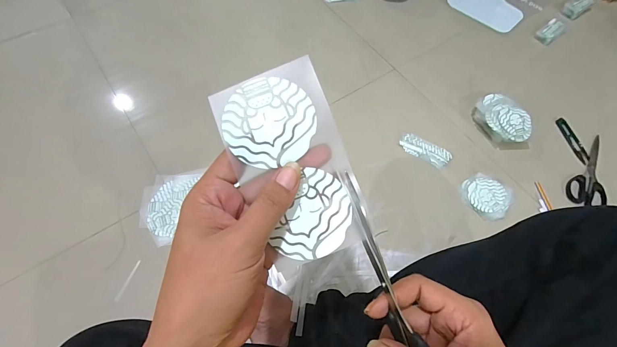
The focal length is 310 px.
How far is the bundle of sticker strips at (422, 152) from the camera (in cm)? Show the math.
Edge pixels: (400, 138), (449, 162)
Actual size ≈ 12.0 cm
Size in pixels = √((449 - 400)² + (162 - 138)²) = 55 px
Distance = focal length · actual size / size in pixels = 310 · 12.0 / 55 = 67.6 cm
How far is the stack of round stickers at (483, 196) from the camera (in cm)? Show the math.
Edge pixels: (463, 182), (507, 210)
Actual size ≈ 10.9 cm
Size in pixels = √((507 - 463)² + (210 - 182)²) = 52 px
Distance = focal length · actual size / size in pixels = 310 · 10.9 / 52 = 65.0 cm
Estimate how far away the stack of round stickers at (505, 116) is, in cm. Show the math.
Edge pixels: (478, 99), (527, 141)
Actual size ≈ 14.3 cm
Size in pixels = √((527 - 478)² + (141 - 99)²) = 65 px
Distance = focal length · actual size / size in pixels = 310 · 14.3 / 65 = 68.2 cm
